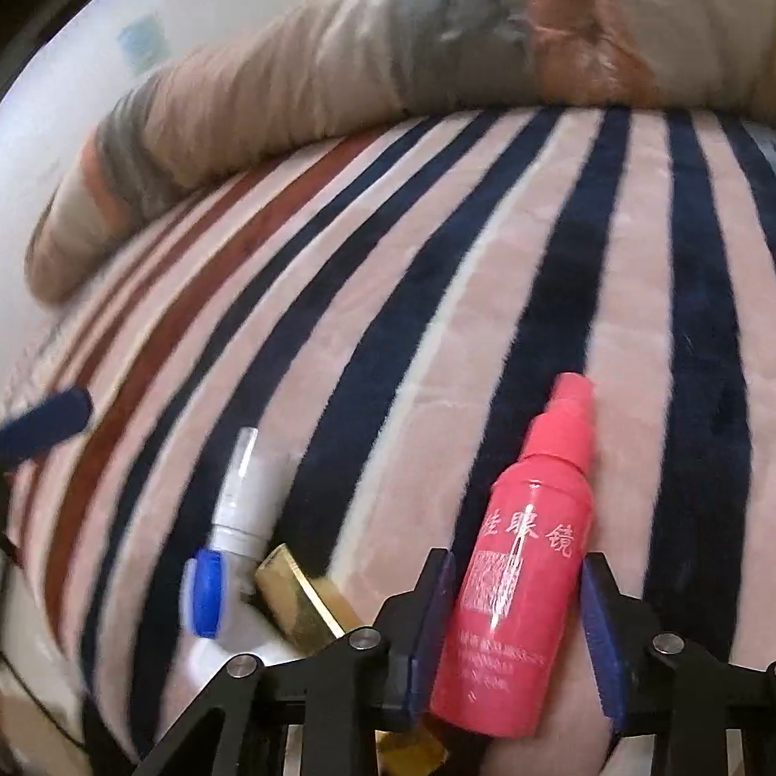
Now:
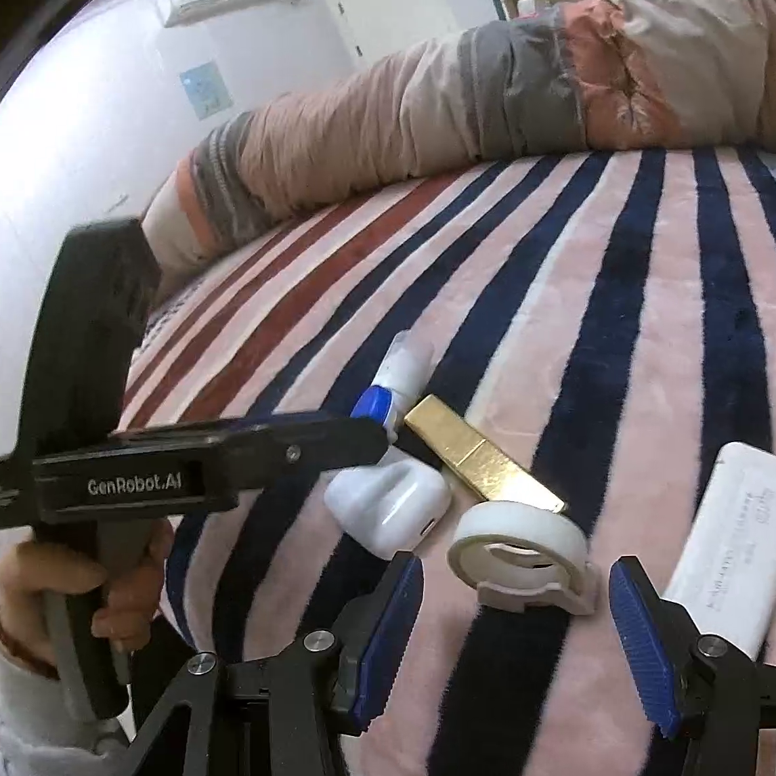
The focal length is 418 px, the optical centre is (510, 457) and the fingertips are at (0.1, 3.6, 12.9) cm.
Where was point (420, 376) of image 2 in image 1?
[275, 495]
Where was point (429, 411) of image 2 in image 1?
[279, 579]
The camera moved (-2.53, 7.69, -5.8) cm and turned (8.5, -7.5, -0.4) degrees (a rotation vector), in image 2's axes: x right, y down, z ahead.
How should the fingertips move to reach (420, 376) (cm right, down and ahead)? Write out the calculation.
Match in image 1: (275, 495)
Lens distortion: large, but it mostly cancels out here
With the camera's turn undone = (275, 495) rotated by (-8.5, 7.5, 0.4) degrees = (338, 553)
Shift in y = 553 - 376 = 177 px
Pixels from centre = 553 - 457 = 96 px
Depth = (focal length * move down - pixels from centre * move ahead) / shift = (418 * 7.69 - 96 * (-5.8)) / 177 = (3214.42 - (-556.8)) / 177 = 3771.22 / 177 = 21.3 cm
Right of the camera = (x - centre x) * depth / focal length = (420 - 510) * 21.3 / 418 = -4.6 cm
Down from the camera = (y - centre y) * depth / focal length = (376 - 457) * 21.3 / 418 = -4.1 cm
Offset = (right, down, depth) - fingertips = (-4.6, -4.1, 21.3) - (0.1, 3.6, 12.9) = (-4.7, -7.7, 8.4) cm
Between the fingers? no
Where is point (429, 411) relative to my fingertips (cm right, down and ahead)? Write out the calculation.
Match in image 1: (279, 579)
Lens distortion: large, but it mostly cancels out here
With the camera's turn undone = (279, 579) rotated by (-8.5, 7.5, 0.4) degrees = (335, 638)
Shift in y = 638 - 411 = 227 px
Pixels from centre = 638 - 457 = 181 px
Depth = (focal length * move down - pixels from centre * move ahead) / shift = (418 * 7.69 - 181 * (-5.8)) / 227 = (3214.42 - (-1049.8)) / 227 = 4264.22 / 227 = 18.8 cm
Right of the camera = (x - centre x) * depth / focal length = (429 - 510) * 18.8 / 418 = -3.6 cm
Down from the camera = (y - centre y) * depth / focal length = (411 - 457) * 18.8 / 418 = -2.1 cm
Offset = (right, down, depth) - fingertips = (-3.6, -2.1, 18.8) - (0.1, 3.6, 12.9) = (-3.7, -5.7, 5.9) cm
Between the fingers? no
